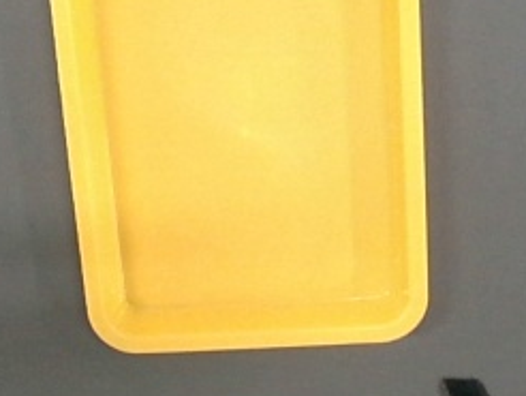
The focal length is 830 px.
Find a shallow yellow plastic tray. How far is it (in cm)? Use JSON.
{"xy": [240, 75], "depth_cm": 63.4}
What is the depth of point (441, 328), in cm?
66.9
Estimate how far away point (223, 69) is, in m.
0.63
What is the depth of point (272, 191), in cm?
65.1
